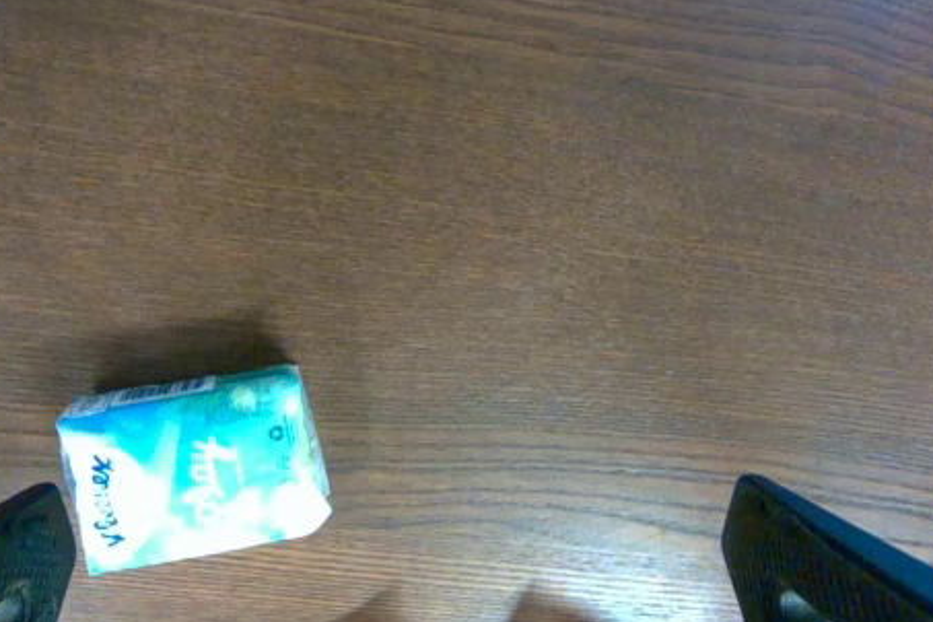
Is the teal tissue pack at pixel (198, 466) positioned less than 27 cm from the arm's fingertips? yes
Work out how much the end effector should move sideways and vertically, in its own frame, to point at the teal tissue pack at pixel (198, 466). 6.1 cm to the left and 6.7 cm down
